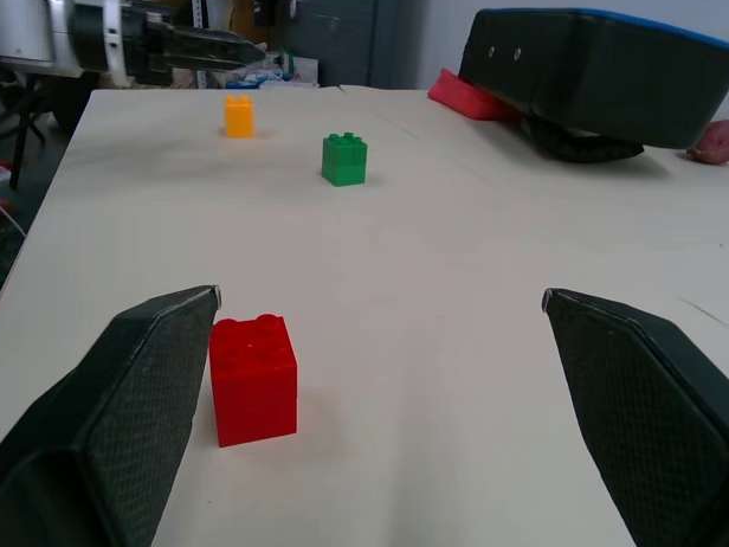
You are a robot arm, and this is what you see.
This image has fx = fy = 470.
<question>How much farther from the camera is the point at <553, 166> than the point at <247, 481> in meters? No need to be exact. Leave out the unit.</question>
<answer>0.37</answer>
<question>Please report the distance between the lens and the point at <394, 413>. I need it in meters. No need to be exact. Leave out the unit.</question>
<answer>0.21</answer>
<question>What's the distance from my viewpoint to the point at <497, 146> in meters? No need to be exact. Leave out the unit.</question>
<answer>0.59</answer>
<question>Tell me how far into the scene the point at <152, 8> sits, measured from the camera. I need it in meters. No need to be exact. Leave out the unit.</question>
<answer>0.35</answer>
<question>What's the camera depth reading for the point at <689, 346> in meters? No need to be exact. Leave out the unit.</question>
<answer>0.07</answer>
